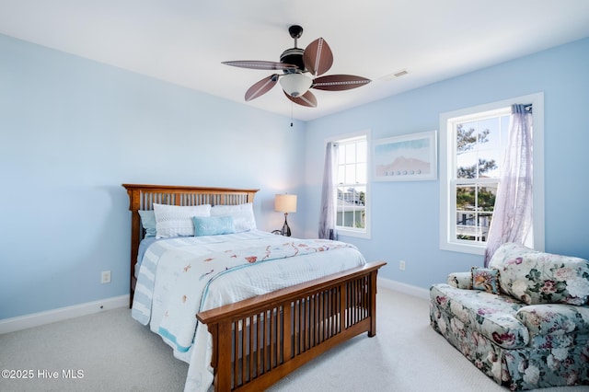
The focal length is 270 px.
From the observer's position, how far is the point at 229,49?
2596mm

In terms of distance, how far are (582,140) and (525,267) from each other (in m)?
1.30

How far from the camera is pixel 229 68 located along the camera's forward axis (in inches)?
118

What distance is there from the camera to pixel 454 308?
2.20 m

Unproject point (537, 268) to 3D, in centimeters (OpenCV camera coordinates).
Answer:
(190, 56, 209)

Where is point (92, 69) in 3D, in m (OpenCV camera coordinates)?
(-2.18, -1.37, 2.90)

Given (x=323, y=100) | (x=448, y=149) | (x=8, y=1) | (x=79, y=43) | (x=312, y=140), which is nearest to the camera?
(x=8, y=1)

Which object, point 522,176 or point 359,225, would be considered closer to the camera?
point 522,176

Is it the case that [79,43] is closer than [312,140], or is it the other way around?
[79,43]

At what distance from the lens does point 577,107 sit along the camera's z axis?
2410mm

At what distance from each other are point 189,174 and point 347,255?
2.40m

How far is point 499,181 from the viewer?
293cm

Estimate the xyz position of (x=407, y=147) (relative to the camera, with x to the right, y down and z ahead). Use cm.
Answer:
(150, -64, 357)

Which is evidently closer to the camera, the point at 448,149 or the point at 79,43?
the point at 79,43

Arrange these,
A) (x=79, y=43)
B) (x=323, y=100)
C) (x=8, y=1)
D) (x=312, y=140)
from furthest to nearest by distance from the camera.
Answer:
(x=312, y=140) > (x=323, y=100) > (x=79, y=43) > (x=8, y=1)

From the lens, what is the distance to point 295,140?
4.98 meters

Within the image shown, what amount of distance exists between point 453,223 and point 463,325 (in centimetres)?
143

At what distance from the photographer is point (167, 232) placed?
2883 millimetres

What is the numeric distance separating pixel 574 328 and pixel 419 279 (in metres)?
1.68

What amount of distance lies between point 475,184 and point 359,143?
5.86 ft

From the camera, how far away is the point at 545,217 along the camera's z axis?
8.33 ft

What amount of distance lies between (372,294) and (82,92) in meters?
3.62

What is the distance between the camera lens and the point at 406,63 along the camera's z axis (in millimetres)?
2844
